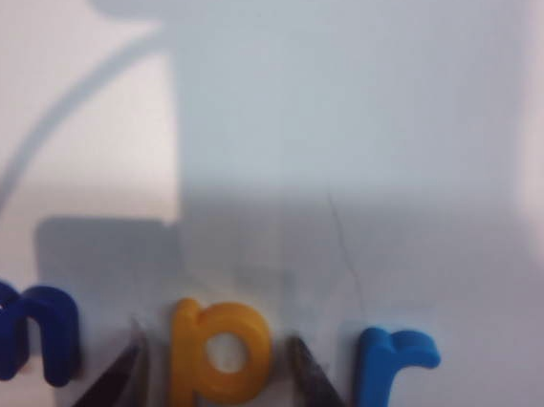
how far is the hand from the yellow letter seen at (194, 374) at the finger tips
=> 0.4 inches
